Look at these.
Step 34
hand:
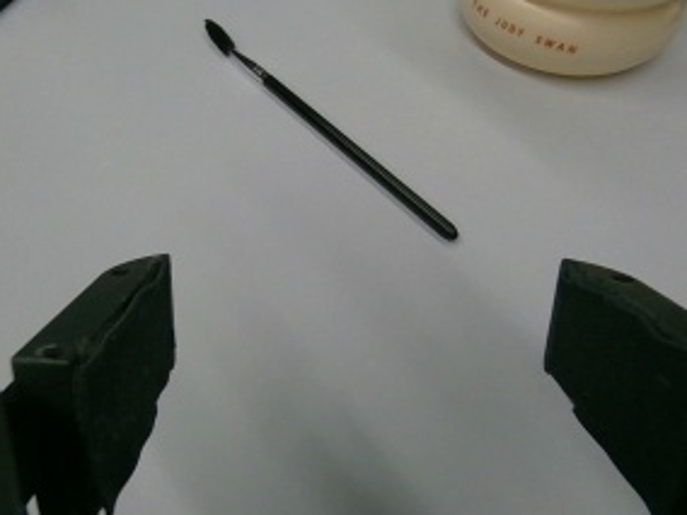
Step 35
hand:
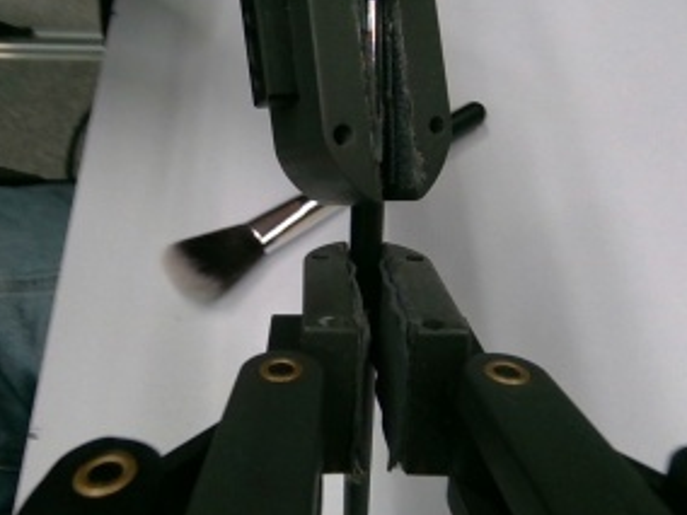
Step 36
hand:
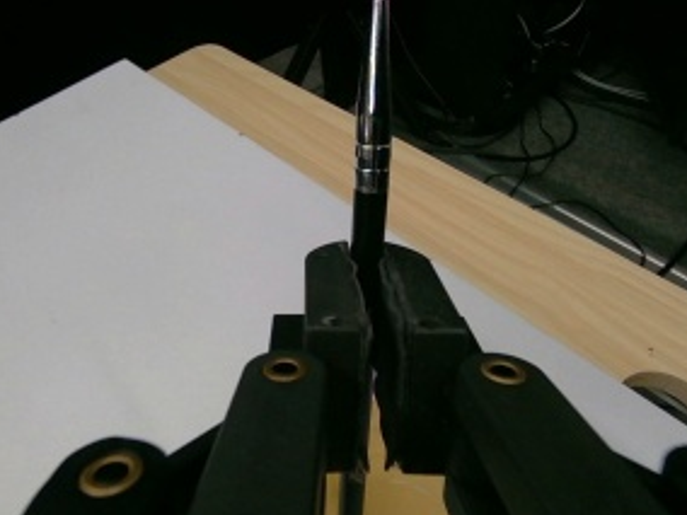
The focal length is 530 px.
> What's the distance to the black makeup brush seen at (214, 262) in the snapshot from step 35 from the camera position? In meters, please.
0.184 m
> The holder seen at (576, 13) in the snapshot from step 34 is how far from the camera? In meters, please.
0.220 m
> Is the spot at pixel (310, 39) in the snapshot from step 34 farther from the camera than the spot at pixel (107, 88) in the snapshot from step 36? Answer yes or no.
no
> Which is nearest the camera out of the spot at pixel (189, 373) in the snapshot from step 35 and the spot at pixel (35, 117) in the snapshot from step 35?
the spot at pixel (189, 373) in the snapshot from step 35
